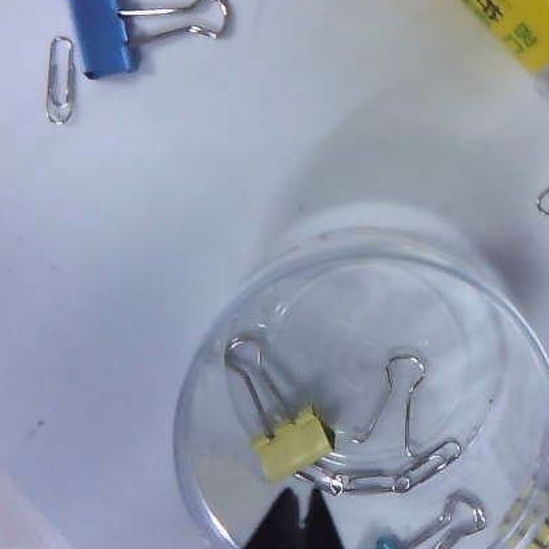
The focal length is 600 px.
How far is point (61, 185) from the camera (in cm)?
20.5
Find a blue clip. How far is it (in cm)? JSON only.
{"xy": [108, 48], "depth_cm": 19.3}
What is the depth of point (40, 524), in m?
0.220
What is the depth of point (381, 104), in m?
0.205
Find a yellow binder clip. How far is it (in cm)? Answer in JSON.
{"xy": [292, 443], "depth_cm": 20.6}
